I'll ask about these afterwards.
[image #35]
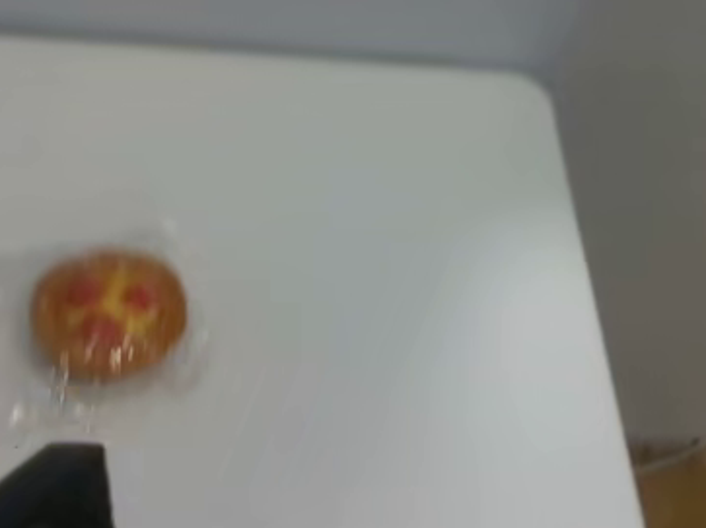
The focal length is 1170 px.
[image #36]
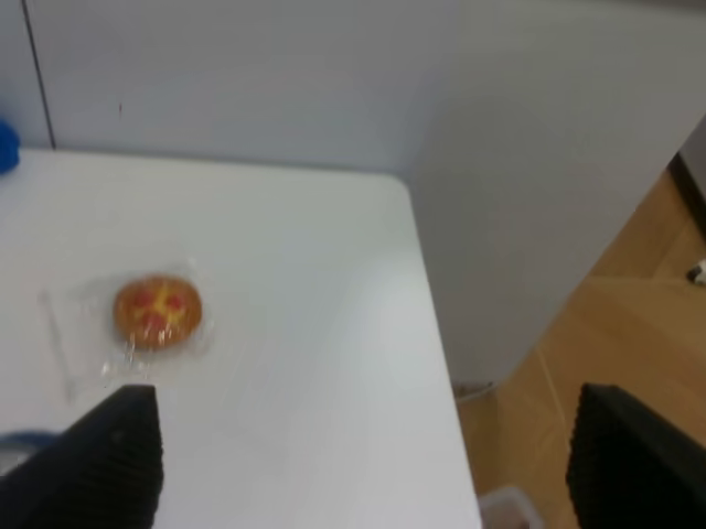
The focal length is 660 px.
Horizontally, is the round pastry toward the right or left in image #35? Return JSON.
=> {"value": "left"}
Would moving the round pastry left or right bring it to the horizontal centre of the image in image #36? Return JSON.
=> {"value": "right"}
